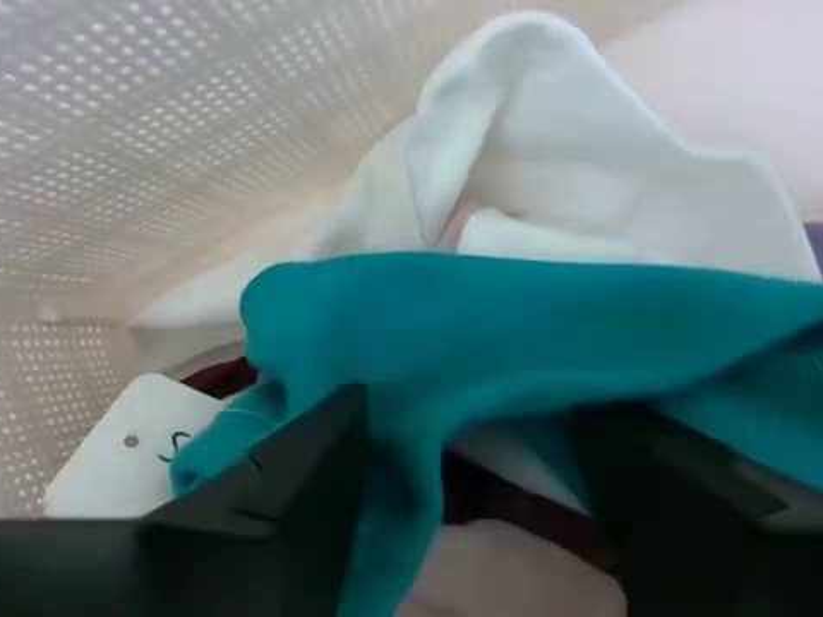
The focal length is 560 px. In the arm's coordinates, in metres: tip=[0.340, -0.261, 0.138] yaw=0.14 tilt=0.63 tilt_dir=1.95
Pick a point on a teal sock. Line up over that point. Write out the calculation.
Teal sock: at (552, 350)
Where the gripper would land: (469, 410)
Error right in the picture ≈ 0.015 m
Error up in the picture ≈ 0.007 m
Picture right, in the arm's axes = (cos(yaw), sin(yaw)) = (cos(0.14), sin(0.14)) = (0.990, 0.140)
Picture up, in the arm's axes = (-sin(yaw), cos(yaw)) = (-0.140, 0.990)
Move = error right × picture right + error up × picture up = 0.015 × (0.990, 0.140) + 0.007 × (-0.140, 0.990) = (0.014, 0.009) m
New position = tip + move = (0.340, -0.261) + (0.014, 0.009) = (0.354, -0.252) m
Distance to move = √(0.014² + 0.009²) = 0.017 m
Lined up to begin with (within 0.02 m)? 0.017 < 0.02, so yes
